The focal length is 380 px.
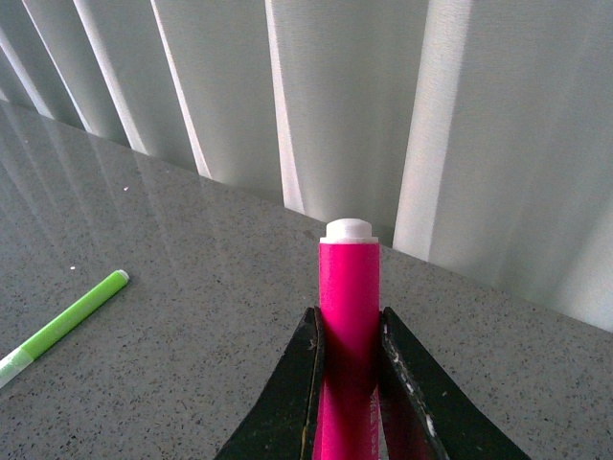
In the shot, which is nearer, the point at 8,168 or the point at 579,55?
the point at 579,55

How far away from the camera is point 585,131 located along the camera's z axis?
27.5cm

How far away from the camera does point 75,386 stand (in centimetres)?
27.5

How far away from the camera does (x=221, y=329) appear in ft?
1.013

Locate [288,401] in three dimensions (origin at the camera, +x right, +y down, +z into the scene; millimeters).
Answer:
(-3, 29, 66)

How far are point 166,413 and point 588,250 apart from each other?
33.8cm

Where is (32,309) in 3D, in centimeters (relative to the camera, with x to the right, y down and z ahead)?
(-24.5, 6.6, 33.6)

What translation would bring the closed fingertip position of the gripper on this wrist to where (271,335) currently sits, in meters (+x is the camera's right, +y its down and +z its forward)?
(-0.036, 0.058, 0.202)

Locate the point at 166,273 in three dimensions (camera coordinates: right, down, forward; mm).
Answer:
(-134, 37, 361)

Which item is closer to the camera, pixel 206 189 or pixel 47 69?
pixel 206 189

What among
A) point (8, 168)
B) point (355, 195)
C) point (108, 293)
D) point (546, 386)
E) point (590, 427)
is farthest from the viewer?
point (8, 168)

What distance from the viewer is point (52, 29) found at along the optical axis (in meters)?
0.504

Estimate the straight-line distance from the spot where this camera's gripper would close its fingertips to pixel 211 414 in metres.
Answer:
0.196

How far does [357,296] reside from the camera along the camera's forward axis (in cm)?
8.9

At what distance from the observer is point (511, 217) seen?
332 mm

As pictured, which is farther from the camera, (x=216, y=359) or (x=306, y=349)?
(x=216, y=359)

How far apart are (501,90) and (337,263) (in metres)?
0.227

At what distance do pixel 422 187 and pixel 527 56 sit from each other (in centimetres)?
11.4

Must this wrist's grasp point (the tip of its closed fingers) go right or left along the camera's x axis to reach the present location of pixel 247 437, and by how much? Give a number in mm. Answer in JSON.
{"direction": "left", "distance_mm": 17}

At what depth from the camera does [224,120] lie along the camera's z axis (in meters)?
0.428

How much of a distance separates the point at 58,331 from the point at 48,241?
15.2 centimetres

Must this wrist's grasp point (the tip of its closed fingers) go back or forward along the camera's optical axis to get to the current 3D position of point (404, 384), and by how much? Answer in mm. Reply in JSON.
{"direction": "back", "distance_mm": 31}

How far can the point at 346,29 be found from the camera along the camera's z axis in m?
0.306

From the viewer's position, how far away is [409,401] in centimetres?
6.6

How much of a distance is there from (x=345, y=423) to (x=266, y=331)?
22.3 cm

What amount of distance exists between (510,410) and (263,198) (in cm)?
34.6

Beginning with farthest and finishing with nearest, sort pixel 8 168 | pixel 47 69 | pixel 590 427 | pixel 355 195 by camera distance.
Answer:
pixel 47 69, pixel 8 168, pixel 355 195, pixel 590 427
